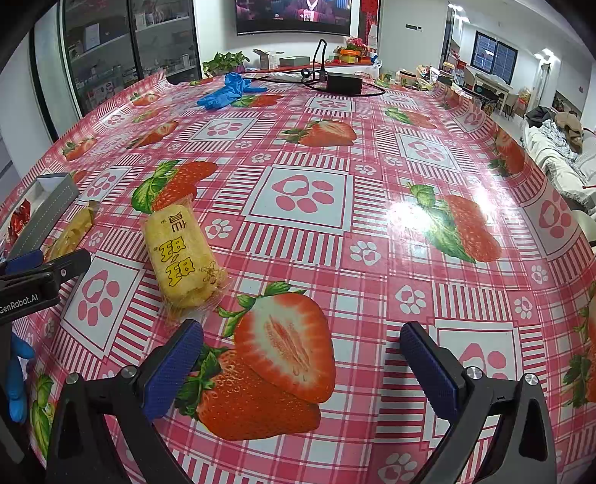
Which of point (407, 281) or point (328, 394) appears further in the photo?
point (407, 281)

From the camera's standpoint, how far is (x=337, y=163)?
20.2cm

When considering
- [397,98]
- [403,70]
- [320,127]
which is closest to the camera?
[320,127]

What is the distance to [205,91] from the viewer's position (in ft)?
1.423

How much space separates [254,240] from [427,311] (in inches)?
4.44

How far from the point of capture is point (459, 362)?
6.4 centimetres

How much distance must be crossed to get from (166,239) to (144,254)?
1.22 inches

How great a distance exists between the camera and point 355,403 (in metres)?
0.086

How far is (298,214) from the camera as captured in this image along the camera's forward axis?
0.160 m

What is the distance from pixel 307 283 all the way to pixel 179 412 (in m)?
0.098

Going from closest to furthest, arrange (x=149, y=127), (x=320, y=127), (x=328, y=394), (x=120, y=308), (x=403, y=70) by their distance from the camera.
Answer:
(x=328, y=394) → (x=120, y=308) → (x=320, y=127) → (x=149, y=127) → (x=403, y=70)

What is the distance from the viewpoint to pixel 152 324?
10.9cm

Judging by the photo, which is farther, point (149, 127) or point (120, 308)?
point (149, 127)

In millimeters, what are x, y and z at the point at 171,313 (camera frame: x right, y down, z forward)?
(-71, 39, 114)

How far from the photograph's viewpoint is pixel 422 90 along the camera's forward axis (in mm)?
912

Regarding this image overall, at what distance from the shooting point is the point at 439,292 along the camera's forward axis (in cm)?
12.0

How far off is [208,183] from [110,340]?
0.474 feet

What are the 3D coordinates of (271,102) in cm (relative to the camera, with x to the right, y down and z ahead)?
(-4.3, -22.4, 32.9)

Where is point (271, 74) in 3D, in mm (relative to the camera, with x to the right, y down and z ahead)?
(-62, -394, 447)

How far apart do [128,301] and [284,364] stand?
10.5cm

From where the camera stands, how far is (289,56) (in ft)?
6.260

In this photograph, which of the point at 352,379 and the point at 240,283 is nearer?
the point at 352,379

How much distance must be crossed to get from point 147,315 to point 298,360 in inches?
3.56
